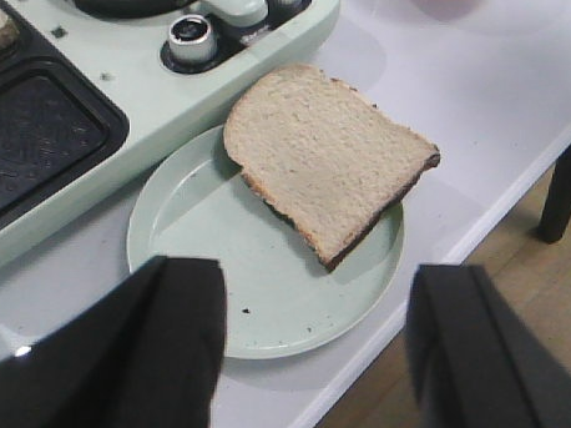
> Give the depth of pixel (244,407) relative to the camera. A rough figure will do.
0.38 metres
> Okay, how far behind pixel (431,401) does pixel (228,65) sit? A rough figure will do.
0.35 metres
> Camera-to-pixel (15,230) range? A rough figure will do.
0.38 metres
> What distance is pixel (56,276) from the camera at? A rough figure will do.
0.43 metres
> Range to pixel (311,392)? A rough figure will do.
0.38 metres
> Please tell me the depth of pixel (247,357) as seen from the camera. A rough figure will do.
0.37 metres
